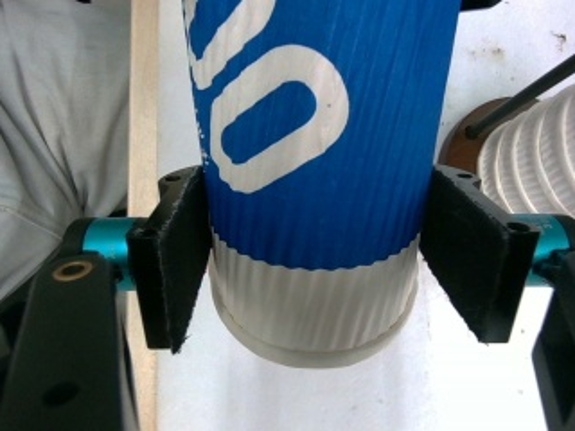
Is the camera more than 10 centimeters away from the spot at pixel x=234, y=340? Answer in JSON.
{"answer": true}
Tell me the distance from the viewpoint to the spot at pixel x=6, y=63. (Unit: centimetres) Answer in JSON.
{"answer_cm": 28.2}
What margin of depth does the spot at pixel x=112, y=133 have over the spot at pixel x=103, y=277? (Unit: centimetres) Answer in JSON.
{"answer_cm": 24.5}
